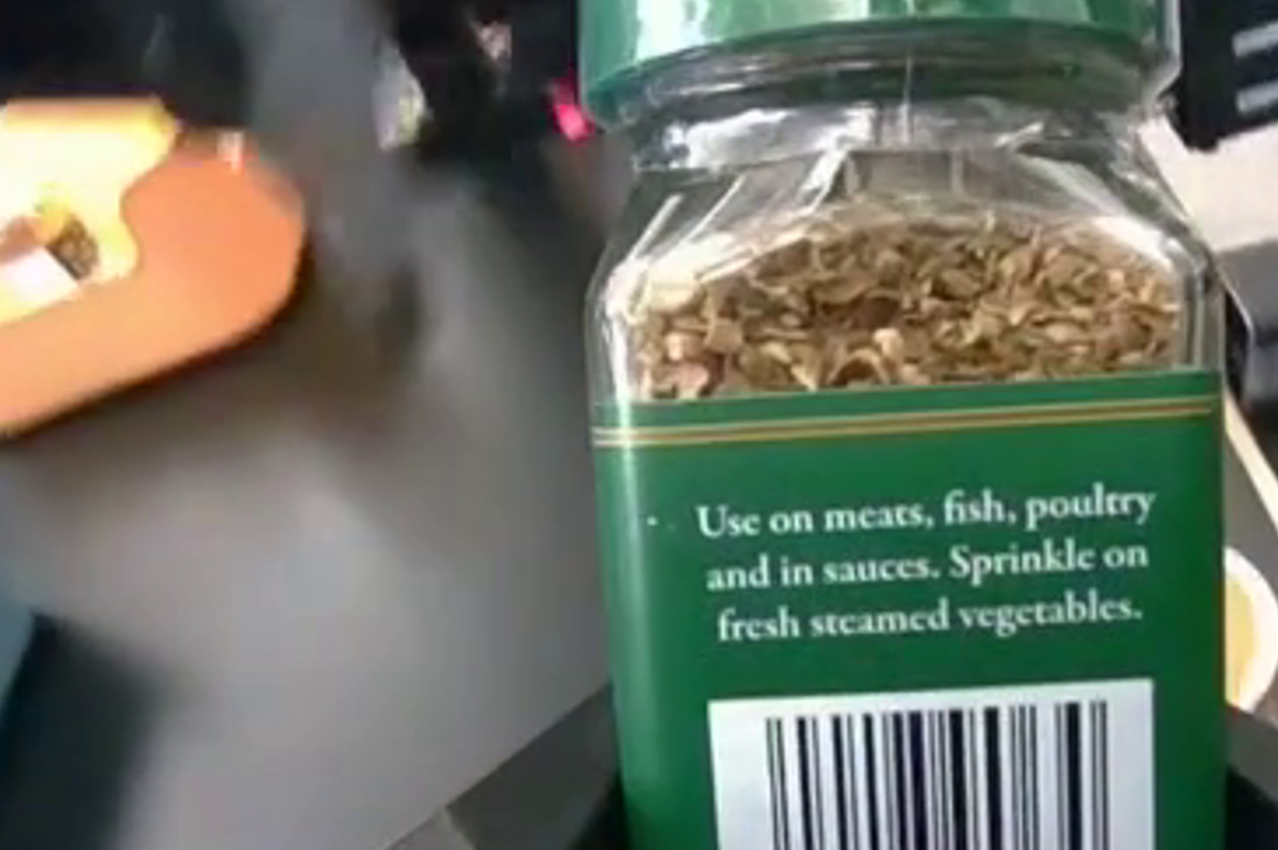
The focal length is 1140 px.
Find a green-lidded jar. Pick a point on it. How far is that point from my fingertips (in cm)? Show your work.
Where the fingertips would meet: pixel (906, 720), depth ≈ 11.0 cm
Green-lidded jar: pixel (905, 306), depth ≈ 7.5 cm
Forward = object depth - fingertip depth = 7.5 - 11.0 = -3.5 cm
Right of the fingertips ≈ -0.3 cm
Down from the fingertips ≈ -3.3 cm
Total distance = sqrt(forward^2 + right^2 + down^2) = sqrt((-3.5)^2 + (-0.3)^2 + (-3.3)^2) = 4.8 cm
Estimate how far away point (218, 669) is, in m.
0.52
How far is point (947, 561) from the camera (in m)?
0.07
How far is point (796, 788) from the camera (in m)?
0.08
